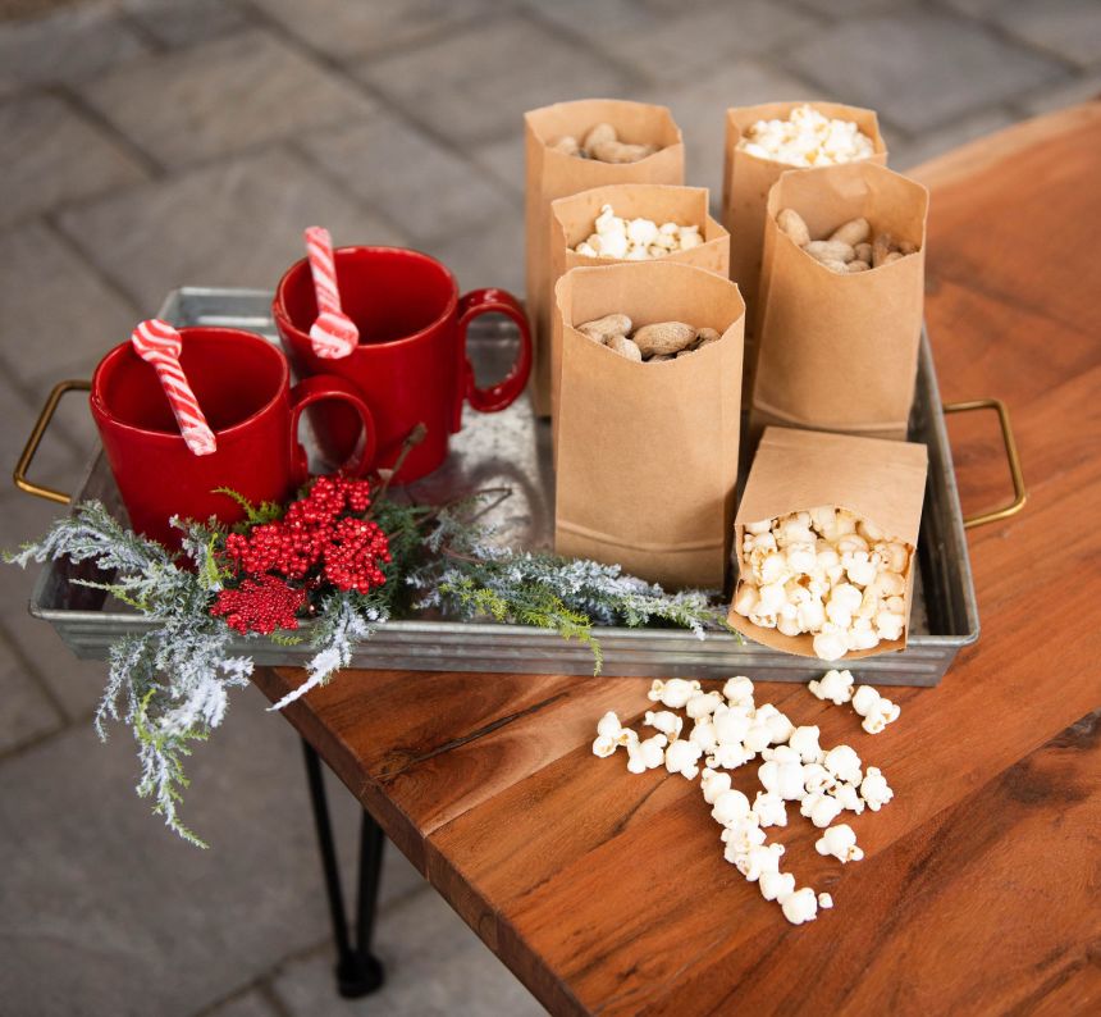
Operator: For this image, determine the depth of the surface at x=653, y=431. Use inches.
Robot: 32.1 in
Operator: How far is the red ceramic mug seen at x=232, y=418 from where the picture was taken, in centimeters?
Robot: 90.0 cm
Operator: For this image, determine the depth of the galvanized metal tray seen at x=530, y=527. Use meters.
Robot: 0.925 m
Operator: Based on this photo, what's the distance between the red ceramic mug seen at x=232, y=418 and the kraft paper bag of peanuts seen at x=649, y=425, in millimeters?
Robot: 214 mm
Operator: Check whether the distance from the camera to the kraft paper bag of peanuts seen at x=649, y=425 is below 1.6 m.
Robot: yes
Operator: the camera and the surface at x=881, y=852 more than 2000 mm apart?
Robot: no
